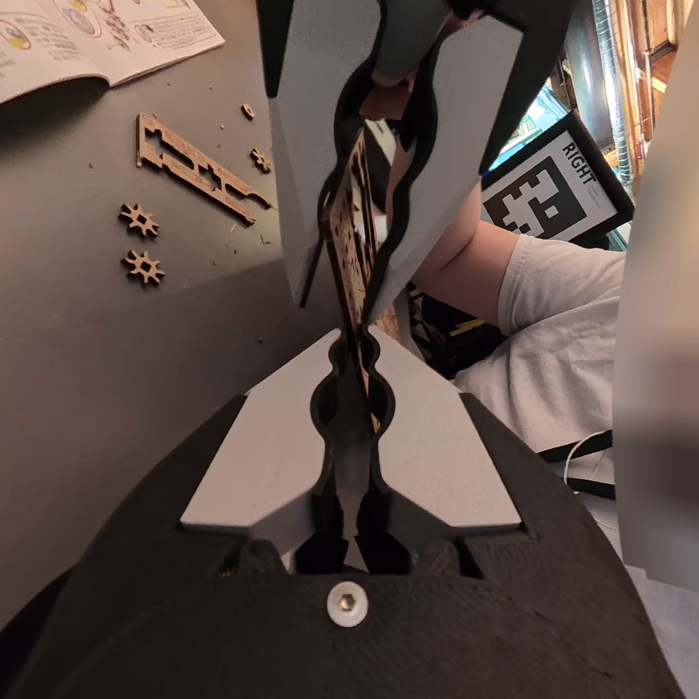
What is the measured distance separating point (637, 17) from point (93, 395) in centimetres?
688.1

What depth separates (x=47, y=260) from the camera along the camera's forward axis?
0.389ft

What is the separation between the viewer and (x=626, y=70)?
4.56 metres

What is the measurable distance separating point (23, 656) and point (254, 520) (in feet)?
0.21

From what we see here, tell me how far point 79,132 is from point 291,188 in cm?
10.1

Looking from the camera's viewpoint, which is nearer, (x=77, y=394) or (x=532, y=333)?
(x=77, y=394)

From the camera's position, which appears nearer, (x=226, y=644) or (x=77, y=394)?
(x=226, y=644)

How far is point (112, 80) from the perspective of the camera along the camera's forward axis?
6.61 inches

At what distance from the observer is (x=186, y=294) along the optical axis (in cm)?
15.8

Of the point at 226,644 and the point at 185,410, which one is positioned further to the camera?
the point at 185,410

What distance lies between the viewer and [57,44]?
136mm

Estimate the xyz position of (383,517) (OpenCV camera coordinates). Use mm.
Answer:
(8, 36, 73)

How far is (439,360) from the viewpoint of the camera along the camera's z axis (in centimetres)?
229.5

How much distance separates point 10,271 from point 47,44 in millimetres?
87

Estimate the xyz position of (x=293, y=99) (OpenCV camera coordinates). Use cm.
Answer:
(-1.6, -7.4, 10.8)

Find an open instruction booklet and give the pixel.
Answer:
(52,8)

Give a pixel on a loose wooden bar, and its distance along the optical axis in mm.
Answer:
(197, 175), 189 mm

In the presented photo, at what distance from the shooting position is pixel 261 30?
0.339 feet

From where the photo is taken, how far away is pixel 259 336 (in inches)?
7.33

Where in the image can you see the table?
(52, 371)
